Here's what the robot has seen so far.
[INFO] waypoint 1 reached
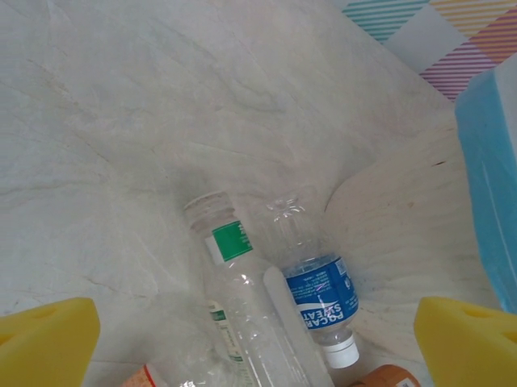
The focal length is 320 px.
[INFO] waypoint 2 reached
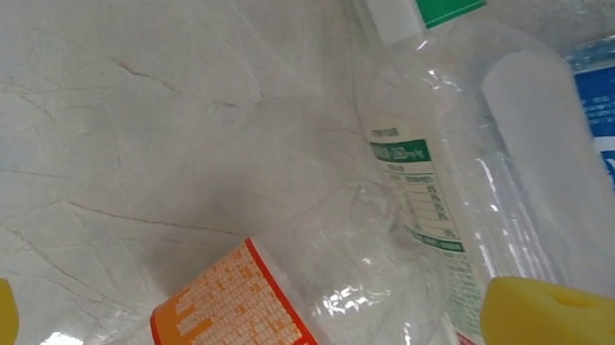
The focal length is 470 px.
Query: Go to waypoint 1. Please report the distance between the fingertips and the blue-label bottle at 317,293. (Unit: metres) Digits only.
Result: 0.180
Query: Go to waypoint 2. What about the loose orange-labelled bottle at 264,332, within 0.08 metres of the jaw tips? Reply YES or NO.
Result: YES
